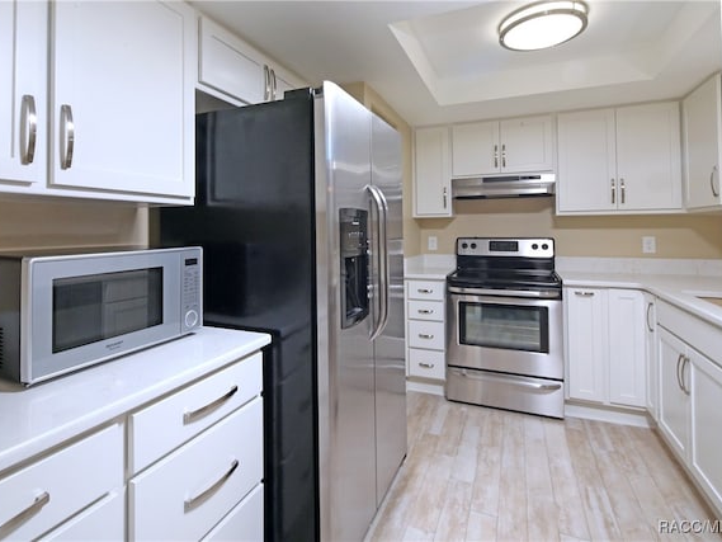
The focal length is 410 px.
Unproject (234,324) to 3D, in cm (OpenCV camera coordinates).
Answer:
(-47, 20, 149)

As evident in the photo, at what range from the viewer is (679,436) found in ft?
6.83

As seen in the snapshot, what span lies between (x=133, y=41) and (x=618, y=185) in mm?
3112

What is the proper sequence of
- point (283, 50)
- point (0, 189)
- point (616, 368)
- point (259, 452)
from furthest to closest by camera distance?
point (616, 368) → point (283, 50) → point (259, 452) → point (0, 189)

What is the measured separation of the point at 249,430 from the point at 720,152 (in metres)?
2.85

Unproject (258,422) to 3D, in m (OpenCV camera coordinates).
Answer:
(-0.34, 0.50, 1.34)

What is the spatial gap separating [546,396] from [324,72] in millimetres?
2475

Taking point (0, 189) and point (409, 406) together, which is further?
point (409, 406)

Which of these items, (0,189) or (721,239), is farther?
(721,239)

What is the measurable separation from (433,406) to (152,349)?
222cm

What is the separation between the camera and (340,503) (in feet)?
4.61

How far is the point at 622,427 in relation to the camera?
2.69 m

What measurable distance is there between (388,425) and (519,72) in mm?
2429

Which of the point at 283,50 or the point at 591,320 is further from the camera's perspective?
the point at 591,320

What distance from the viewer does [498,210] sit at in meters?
3.57

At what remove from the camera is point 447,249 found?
3760 millimetres

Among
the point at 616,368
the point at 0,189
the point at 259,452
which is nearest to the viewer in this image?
the point at 0,189

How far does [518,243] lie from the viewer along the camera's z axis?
3300 mm

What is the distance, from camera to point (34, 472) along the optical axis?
70cm

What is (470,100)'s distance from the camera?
2.89 metres

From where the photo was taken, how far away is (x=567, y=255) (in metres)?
3.40

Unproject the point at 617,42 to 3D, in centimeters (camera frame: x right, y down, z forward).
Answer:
(149, -133, 244)

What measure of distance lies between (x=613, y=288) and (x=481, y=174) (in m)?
1.29
